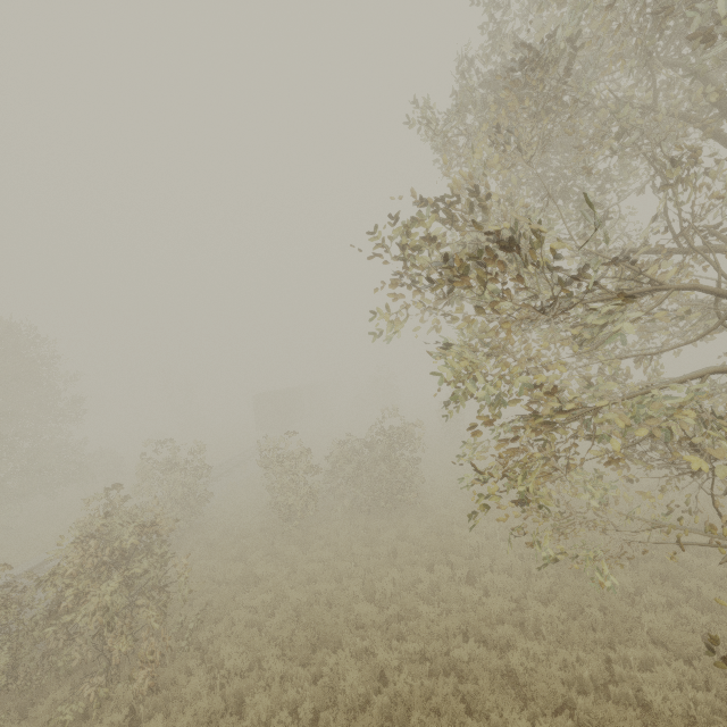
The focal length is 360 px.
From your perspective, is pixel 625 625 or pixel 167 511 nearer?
pixel 625 625

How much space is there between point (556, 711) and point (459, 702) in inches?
73.6

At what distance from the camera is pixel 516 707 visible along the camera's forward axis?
6453mm

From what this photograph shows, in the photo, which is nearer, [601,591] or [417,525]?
[601,591]

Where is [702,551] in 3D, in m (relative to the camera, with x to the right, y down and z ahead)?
(10.00, 5.54, 10.72)

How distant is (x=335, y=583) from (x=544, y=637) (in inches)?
218

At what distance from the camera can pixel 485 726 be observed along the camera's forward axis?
20.9ft

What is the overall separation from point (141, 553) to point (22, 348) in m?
18.7

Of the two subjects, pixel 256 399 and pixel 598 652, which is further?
pixel 256 399

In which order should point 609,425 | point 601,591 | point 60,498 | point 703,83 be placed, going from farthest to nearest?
point 60,498, point 601,591, point 703,83, point 609,425

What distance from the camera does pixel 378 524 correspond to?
49.5 ft

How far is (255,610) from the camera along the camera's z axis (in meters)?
10.3

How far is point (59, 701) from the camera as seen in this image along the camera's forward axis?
7.70m

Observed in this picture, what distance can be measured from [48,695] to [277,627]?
5.02 m

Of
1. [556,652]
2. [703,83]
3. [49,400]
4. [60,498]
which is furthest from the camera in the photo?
[60,498]

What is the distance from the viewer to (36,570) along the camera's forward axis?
13.5m

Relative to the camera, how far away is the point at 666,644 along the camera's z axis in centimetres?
789

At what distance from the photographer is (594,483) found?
6.70m

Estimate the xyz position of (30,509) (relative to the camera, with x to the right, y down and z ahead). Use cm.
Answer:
(-2092, 916, 2281)

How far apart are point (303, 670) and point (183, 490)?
31.8ft

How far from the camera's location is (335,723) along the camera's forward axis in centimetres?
699

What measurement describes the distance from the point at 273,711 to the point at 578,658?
634 cm

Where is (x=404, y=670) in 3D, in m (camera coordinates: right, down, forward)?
(0.85, 6.29, 7.45)
